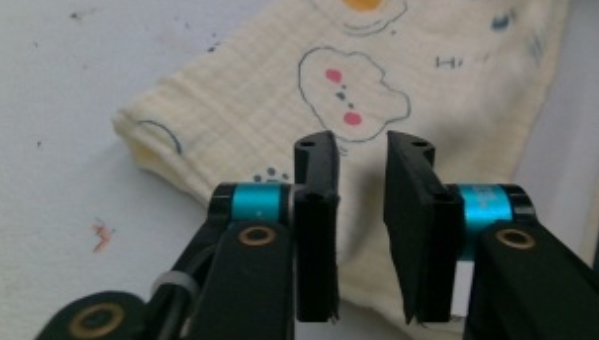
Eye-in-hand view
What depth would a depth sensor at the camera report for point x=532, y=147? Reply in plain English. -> It's 193 mm away.
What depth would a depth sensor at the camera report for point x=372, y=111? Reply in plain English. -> It's 191 mm away.
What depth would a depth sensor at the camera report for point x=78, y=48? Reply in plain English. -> It's 214 mm away.
